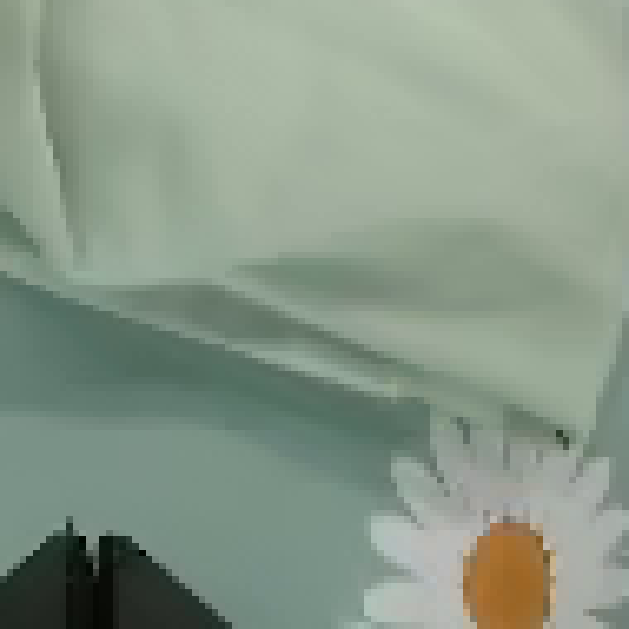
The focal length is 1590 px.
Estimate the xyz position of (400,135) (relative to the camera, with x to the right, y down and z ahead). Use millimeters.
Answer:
(25, -52, 474)

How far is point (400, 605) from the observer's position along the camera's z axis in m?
0.454

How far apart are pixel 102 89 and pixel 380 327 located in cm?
11.0

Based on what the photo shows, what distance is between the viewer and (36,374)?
1.261 feet

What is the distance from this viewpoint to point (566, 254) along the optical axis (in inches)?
20.34

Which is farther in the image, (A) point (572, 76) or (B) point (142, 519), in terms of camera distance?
(A) point (572, 76)

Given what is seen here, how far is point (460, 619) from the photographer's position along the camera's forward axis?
1.539 ft

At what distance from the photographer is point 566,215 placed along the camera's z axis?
0.519 m

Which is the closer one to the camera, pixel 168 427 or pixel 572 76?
pixel 168 427

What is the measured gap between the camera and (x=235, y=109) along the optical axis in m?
0.435

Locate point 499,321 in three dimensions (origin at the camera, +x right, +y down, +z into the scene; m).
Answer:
(0.056, 0.002, 0.494)

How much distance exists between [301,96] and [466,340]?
91 millimetres

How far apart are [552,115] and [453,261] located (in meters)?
0.068

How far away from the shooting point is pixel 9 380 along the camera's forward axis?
1.245 ft

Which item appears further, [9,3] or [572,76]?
[572,76]

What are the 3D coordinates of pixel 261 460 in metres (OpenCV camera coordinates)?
(-0.014, 0.039, 0.427)

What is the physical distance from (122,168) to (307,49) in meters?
0.075

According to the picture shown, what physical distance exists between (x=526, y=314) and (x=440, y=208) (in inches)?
1.83

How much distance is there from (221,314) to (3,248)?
0.068 metres

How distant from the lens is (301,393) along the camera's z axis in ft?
1.441

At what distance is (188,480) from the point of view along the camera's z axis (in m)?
0.411
